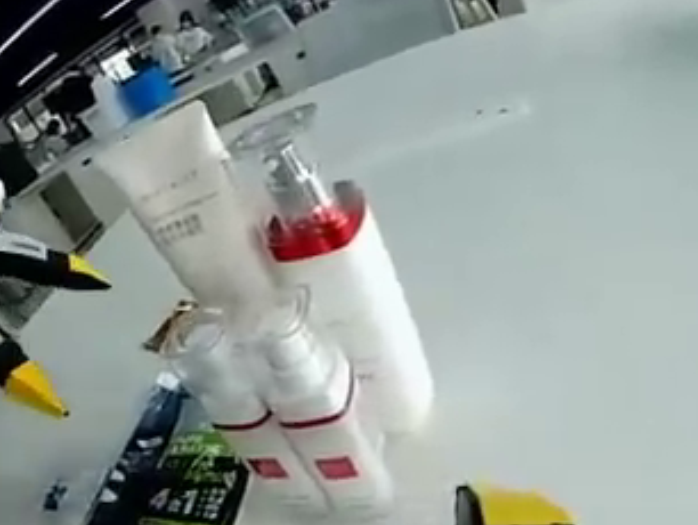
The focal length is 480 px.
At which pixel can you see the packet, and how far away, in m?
(176,489), 0.248 m

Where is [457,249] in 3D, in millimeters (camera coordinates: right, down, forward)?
(82, -10, 355)

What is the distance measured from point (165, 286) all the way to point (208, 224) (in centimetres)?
34.6

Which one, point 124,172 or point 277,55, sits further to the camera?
point 277,55

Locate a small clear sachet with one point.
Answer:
(62, 491)

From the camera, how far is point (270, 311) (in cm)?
16.2

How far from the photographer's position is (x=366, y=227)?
0.19 meters

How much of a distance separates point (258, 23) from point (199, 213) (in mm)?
3243

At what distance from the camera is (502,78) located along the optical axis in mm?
626

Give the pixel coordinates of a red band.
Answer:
[322,231]

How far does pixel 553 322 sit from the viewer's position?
262mm

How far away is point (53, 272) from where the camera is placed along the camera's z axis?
333mm

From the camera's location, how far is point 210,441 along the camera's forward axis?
0.27 meters

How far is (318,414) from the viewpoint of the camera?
16.2cm

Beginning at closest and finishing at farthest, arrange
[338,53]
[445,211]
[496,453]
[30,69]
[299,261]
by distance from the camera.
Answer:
[299,261] → [496,453] → [445,211] → [338,53] → [30,69]

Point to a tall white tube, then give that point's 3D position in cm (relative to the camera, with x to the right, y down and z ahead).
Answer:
(185, 197), at (-6.7, -2.8, 19.1)

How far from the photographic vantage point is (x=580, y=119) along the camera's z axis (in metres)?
0.44

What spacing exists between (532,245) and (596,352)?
10.8 cm

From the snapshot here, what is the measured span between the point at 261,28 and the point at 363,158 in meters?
2.87

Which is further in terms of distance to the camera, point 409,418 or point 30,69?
point 30,69

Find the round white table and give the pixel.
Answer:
(660, 265)

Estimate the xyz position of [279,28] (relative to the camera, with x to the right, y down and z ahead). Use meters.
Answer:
(-0.383, -1.598, 2.996)
